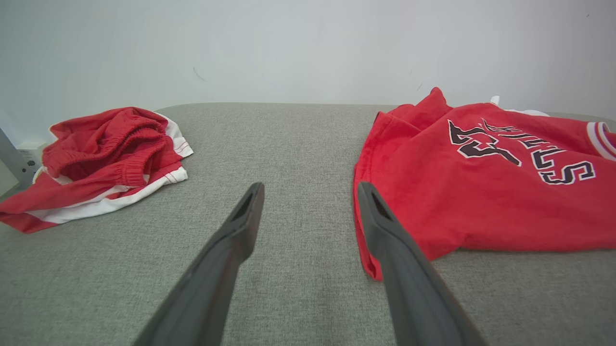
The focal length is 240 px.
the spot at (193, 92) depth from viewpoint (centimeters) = 60
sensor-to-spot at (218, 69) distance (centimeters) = 57
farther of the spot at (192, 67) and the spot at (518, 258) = spot at (192, 67)
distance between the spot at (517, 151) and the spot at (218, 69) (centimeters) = 59
